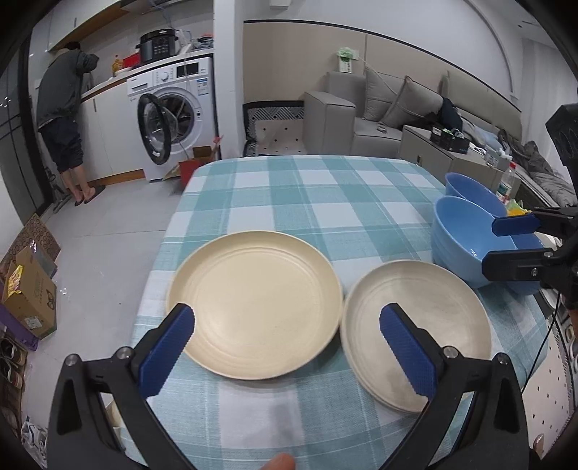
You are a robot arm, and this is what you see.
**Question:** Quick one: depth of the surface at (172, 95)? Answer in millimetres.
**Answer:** Somewhere near 1042 mm.

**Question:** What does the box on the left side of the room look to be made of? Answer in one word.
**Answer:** Cardboard

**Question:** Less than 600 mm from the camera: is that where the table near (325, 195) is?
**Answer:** Yes

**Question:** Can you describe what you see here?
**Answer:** I see two cream-coloured plates and some blue bowls on a checked table, with black gripper parts around it, a person near a washing machine at the back left, and a grey sofa at the back right.

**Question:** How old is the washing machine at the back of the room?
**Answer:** I can't tell the washing machine's age from this picture.

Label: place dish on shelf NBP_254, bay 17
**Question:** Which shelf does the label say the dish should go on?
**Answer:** The label says the dish should go on shelf NBP_254.

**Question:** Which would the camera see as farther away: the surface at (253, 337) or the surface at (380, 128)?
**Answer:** The surface at (380, 128), it's more distant.

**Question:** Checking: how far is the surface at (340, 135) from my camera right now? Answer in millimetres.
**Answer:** I'd say 1175 mm.

